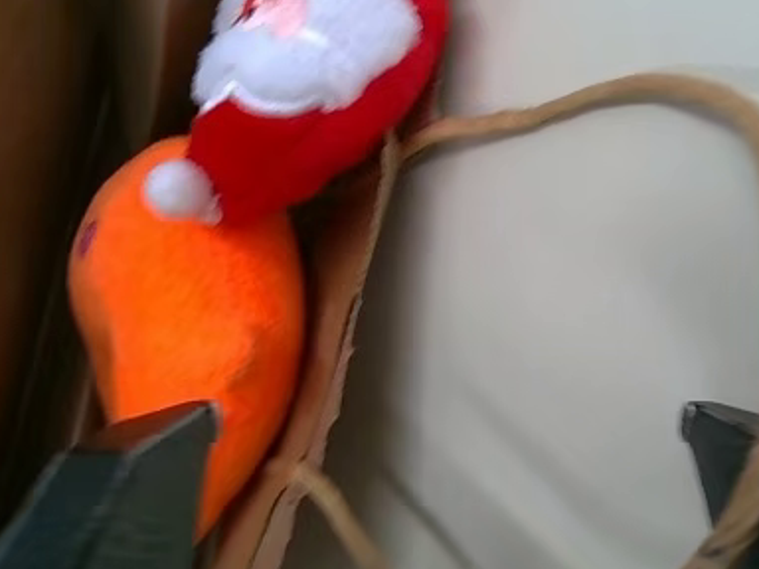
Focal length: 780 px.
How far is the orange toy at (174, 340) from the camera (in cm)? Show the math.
Actual size ~ 4.9 cm
Edges: (100, 396), (297, 250)
Apparent size = sqrt((297 - 100)**2 + (396 - 250)**2) = 245 px
Distance from the camera = focal length * actual size / apparent size = 780 * 4.9 / 245 = 15.6 cm
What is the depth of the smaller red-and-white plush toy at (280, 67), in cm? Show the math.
Actual size ~ 3.9 cm
Edges: (214, 34), (394, 124)
Apparent size = sqrt((394 - 214)**2 + (124 - 34)**2) = 201 px
Distance from the camera = focal length * actual size / apparent size = 780 * 3.9 / 201 = 15.1 cm
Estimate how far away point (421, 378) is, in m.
0.163
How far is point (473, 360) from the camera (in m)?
0.154
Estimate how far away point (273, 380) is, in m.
0.149
